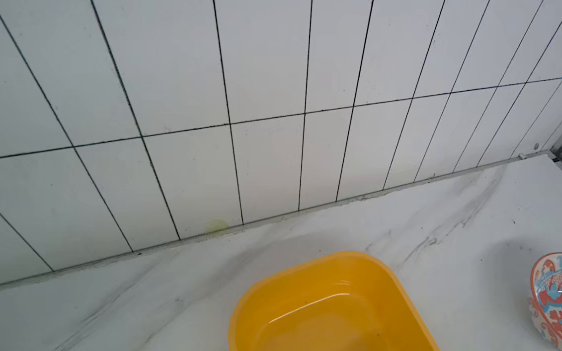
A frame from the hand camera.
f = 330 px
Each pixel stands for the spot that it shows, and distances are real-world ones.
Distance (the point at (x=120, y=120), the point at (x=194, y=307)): 18.0 cm.
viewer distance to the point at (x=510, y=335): 32.5 cm.
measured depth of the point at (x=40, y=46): 26.7 cm.
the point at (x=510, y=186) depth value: 47.1 cm.
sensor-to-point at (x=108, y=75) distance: 29.0 cm.
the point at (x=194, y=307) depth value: 35.1 cm.
